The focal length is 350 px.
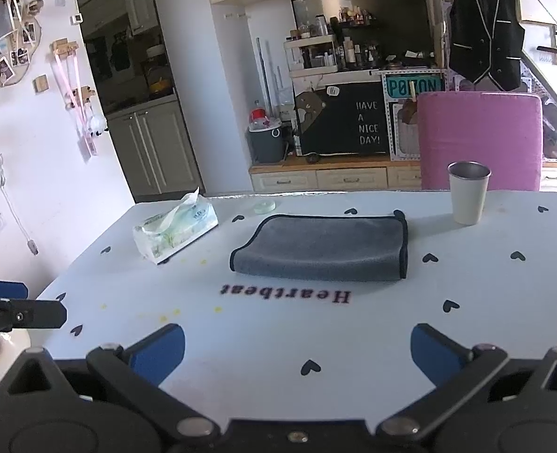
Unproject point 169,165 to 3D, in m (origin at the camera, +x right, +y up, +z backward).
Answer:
(-0.903, 0.505, -2.761)

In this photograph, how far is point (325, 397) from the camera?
1.207 ft

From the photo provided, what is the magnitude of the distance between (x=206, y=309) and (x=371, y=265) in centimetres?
27.3

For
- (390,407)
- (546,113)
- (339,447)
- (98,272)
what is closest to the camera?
(339,447)

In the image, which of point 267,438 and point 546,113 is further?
point 546,113

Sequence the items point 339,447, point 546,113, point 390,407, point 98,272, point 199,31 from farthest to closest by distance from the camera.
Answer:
point 199,31, point 546,113, point 98,272, point 390,407, point 339,447

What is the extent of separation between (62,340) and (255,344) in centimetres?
38.6

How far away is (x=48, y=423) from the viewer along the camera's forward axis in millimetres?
49

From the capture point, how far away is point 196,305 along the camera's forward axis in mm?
562

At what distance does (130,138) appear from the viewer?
2734 millimetres

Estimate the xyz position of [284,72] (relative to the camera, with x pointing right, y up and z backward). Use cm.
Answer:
(3.7, 120.5, -254.9)

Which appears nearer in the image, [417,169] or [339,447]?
[339,447]

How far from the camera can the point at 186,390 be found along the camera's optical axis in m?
0.414

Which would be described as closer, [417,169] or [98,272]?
[98,272]

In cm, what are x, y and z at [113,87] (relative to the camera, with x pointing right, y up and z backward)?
(-165.6, 138.3, -300.2)

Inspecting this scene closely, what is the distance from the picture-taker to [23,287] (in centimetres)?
26.2

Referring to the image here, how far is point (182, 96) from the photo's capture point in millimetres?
2384

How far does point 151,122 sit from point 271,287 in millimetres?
2439

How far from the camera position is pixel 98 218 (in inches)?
53.27

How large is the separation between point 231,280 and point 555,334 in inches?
20.61

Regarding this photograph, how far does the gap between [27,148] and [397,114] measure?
6.386ft

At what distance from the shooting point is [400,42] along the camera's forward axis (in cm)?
207.4

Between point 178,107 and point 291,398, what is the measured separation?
2.459 meters
